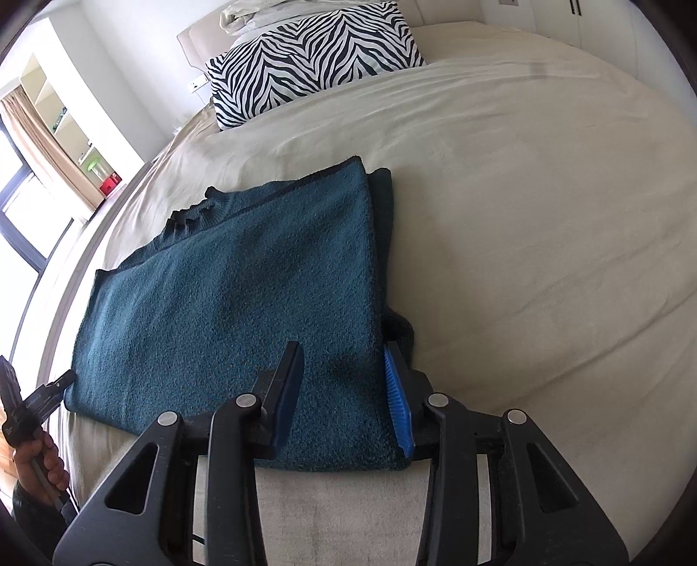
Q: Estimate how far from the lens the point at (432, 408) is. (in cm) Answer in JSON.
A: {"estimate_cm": 7}
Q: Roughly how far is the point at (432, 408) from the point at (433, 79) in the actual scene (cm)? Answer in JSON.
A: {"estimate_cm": 51}
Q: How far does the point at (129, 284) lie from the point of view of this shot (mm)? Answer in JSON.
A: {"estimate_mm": 273}
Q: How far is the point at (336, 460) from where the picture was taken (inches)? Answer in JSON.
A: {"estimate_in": 4}
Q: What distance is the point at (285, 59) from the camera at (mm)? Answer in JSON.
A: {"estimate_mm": 510}
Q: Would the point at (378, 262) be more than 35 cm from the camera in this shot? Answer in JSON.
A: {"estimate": false}
